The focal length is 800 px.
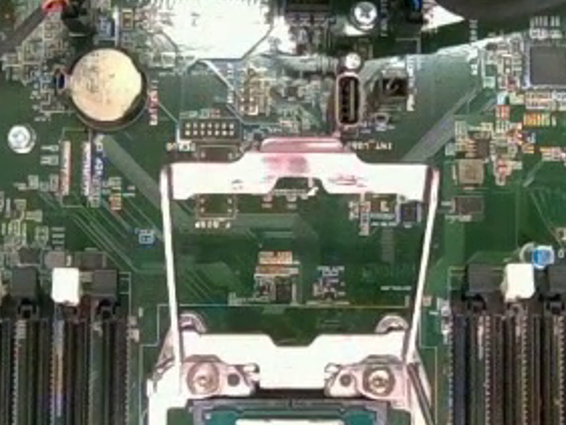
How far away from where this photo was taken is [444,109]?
22.4 cm

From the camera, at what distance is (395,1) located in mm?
226

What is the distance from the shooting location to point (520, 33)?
0.743 feet

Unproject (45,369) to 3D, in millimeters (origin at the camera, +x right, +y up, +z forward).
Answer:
(-63, -42, 209)

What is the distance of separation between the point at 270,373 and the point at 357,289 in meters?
0.033

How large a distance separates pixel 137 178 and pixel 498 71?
104mm

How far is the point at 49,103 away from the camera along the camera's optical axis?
0.720ft

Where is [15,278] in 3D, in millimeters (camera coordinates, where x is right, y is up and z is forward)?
(-67, -17, 198)

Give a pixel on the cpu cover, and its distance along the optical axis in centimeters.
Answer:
(297,166), 17.3 centimeters

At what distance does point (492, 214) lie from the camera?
22.2cm

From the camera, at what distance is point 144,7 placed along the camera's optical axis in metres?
0.223

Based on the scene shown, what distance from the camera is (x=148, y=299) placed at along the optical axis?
8.50 inches

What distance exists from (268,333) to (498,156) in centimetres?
8.0

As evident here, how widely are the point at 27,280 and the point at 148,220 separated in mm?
37

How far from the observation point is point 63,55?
0.724ft
